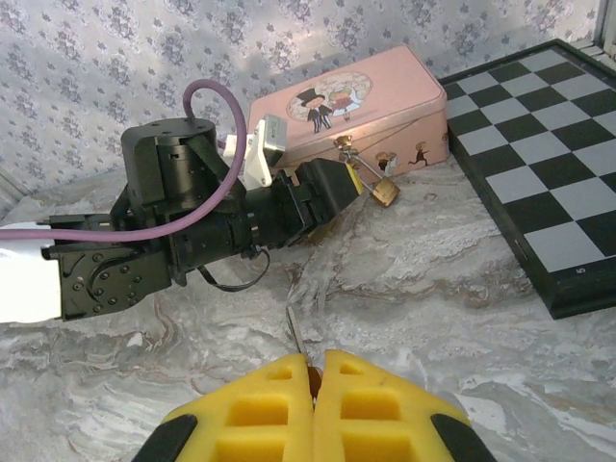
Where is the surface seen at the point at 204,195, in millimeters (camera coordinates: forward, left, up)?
(292, 81, 28)

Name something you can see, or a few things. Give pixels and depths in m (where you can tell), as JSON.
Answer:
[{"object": "padlock", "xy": [384, 191], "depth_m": 0.436}, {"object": "key", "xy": [295, 332]}]

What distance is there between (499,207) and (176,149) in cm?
28.2

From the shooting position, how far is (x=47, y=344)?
1.566 feet

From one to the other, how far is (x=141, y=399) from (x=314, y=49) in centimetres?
55.7

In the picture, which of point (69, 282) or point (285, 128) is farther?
point (285, 128)

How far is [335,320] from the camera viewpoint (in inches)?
14.19

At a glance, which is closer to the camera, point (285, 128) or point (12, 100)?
point (285, 128)

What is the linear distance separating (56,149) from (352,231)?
0.723 metres

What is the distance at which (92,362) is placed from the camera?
0.430 meters

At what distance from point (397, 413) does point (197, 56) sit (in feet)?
2.272

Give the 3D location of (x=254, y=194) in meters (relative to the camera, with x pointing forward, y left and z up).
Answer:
(0.348, 0.051, 0.034)

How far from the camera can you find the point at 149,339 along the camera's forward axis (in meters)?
0.424

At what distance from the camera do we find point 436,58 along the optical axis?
0.611 meters

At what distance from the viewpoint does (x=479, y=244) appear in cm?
36.3

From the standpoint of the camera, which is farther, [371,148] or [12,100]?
[12,100]

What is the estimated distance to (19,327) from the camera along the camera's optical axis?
52.1 cm

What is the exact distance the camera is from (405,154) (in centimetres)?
45.0
